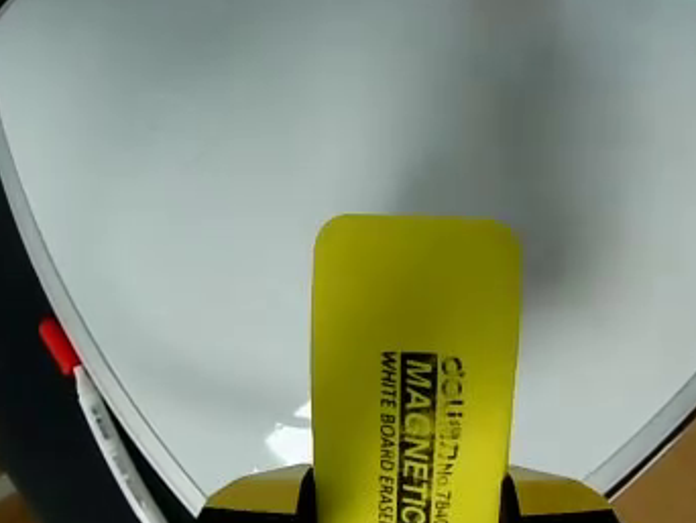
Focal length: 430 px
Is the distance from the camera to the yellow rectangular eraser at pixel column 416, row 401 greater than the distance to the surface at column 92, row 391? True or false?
false
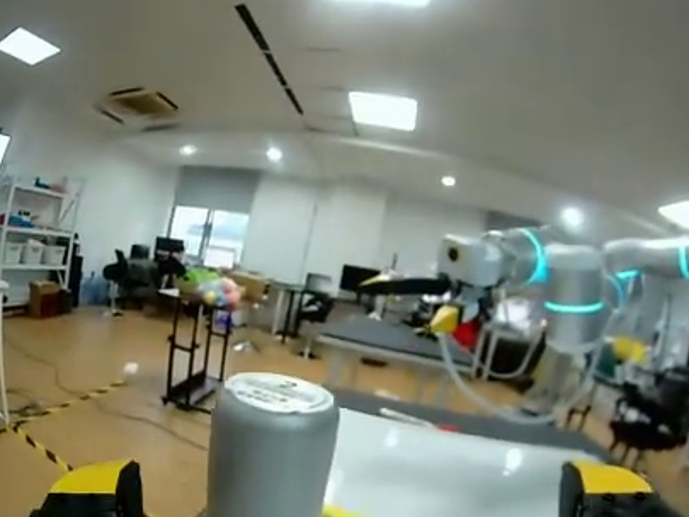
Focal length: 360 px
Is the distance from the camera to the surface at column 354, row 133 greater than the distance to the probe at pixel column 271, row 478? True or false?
true
